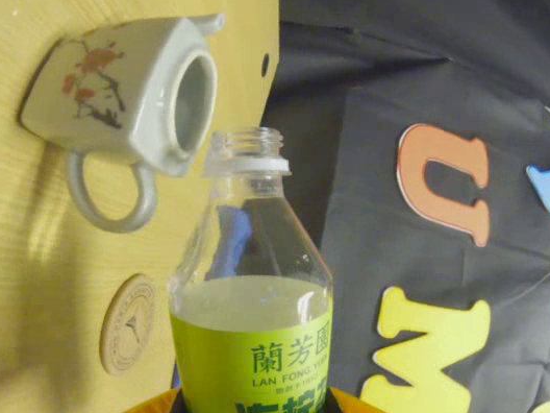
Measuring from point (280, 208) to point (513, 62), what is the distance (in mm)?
1309

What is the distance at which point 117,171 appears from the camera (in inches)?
8.55

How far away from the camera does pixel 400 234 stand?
71.8cm

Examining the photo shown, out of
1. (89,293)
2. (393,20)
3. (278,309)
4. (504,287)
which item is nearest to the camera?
(278,309)

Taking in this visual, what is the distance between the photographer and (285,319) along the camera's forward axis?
0.095 meters

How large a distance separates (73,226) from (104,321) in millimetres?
94

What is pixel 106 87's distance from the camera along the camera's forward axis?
9.9 cm

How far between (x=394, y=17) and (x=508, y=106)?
1.800 ft

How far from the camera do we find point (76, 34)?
143 mm

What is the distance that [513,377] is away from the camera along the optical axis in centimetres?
61.4

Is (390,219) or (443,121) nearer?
(390,219)

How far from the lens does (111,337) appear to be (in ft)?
0.722

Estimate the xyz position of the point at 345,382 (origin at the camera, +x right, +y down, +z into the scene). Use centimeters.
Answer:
(14.8, 39.7, 57.8)

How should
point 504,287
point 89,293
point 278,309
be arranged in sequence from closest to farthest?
point 278,309, point 89,293, point 504,287

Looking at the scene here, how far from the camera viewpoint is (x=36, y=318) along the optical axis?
14.5 cm

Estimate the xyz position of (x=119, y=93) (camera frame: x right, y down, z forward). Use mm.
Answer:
(-51, -45, 98)

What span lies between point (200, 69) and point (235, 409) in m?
0.153

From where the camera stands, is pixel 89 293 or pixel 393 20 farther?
pixel 393 20

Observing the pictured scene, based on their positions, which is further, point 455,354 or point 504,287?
point 504,287

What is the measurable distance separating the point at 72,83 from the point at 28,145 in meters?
0.059

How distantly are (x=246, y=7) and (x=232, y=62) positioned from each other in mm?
111

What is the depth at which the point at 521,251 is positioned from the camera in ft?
2.468

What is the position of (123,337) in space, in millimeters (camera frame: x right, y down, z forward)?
(-128, 121, 239)
